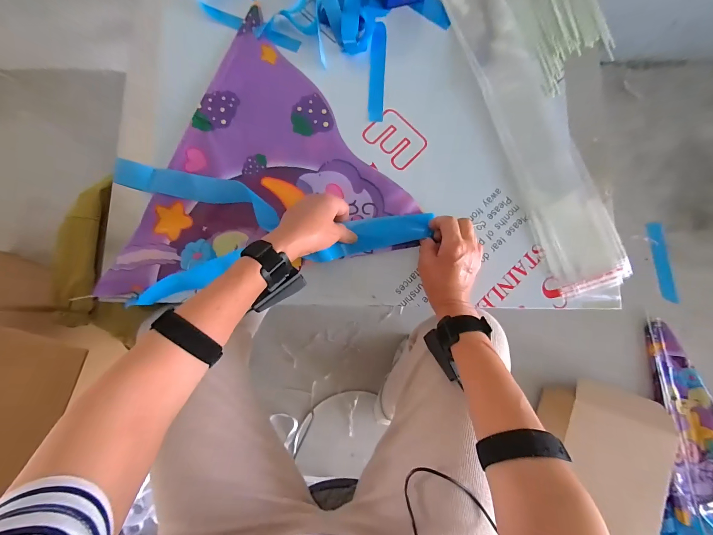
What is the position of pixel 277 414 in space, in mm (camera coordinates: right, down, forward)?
(-219, 409, 848)

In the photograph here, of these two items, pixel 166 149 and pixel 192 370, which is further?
pixel 166 149

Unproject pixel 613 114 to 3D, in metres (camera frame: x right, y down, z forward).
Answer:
(0.785, -0.468, 0.936)

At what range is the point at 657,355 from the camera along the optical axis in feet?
2.680

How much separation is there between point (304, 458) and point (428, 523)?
0.560 metres

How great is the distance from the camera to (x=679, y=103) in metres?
0.984

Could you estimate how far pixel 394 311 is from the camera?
90.0cm

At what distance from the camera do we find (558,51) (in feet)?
1.636

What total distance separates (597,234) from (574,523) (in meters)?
0.383

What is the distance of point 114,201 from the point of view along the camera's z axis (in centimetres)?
48.8

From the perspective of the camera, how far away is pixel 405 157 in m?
0.485

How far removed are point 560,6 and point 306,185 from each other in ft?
1.697

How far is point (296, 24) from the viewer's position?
507 millimetres

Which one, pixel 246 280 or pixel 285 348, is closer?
pixel 246 280

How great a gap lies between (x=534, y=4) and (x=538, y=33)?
0.172ft

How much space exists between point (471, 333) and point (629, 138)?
99.1 centimetres

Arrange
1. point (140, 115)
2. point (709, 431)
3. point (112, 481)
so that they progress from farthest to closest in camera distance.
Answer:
point (709, 431) > point (140, 115) > point (112, 481)

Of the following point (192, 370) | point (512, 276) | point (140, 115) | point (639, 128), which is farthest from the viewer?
point (639, 128)

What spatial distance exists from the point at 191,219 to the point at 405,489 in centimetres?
48.0

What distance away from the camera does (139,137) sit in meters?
0.504

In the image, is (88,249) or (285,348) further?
(285,348)

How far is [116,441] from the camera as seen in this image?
22.1 centimetres

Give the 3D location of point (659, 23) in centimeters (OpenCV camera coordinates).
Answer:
(82.6, -66.5, 83.4)
